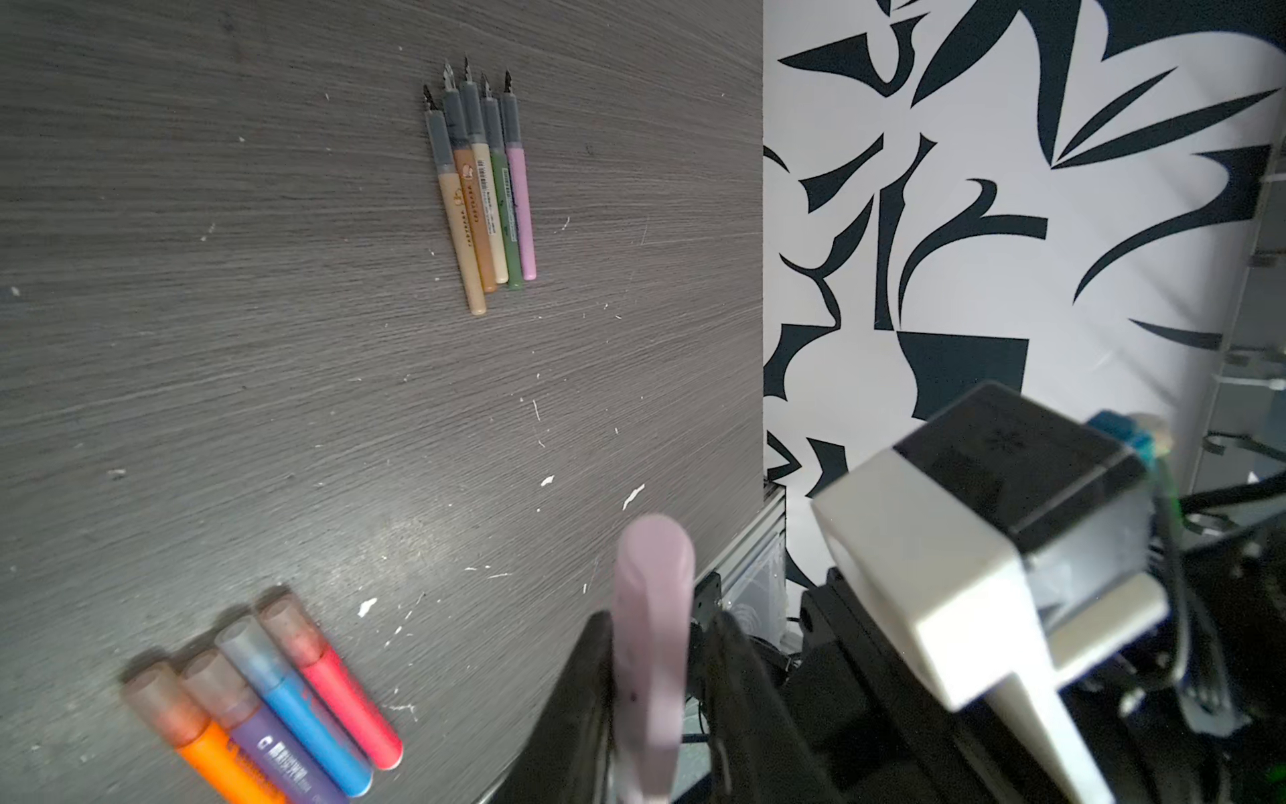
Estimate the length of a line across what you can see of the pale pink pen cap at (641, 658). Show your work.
Physical span ≈ 1.3 cm
Edges: (612, 656), (686, 662)
Span in pixels = √((686 - 612)² + (662 - 656)²) = 74 px
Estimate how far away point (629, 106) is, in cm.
38.7
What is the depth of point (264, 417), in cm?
22.3
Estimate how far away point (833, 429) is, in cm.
66.7
